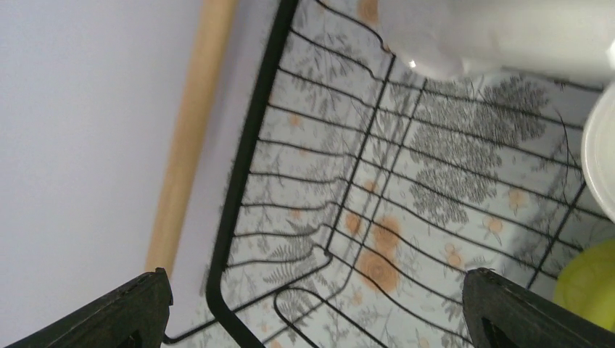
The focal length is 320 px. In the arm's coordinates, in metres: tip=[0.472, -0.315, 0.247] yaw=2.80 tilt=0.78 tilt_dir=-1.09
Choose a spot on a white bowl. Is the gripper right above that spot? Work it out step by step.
White bowl: at (598, 133)
Going straight down, the gripper lands at: (467, 221)
Error right in the picture ~ 0.083 m
Error up in the picture ~ 0.057 m
Picture right, in the arm's axes = (cos(yaw), sin(yaw)) = (cos(2.80), sin(2.80)) = (-0.942, 0.335)
Picture up, in the arm's axes = (-sin(yaw), cos(yaw)) = (-0.335, -0.942)
Move = error right * picture right + error up * picture up = 0.083 * (-0.942, 0.335) + 0.057 * (-0.335, -0.942) = (-0.097, -0.026) m
Goal = tip + move = (0.472, -0.315) + (-0.097, -0.026) = (0.375, -0.341) m
Length of the move = sqrt((-0.097)**2 + (-0.026)**2) = 0.100 m
Lined up (within 0.02 m)? 0.100 >= 0.02, so no
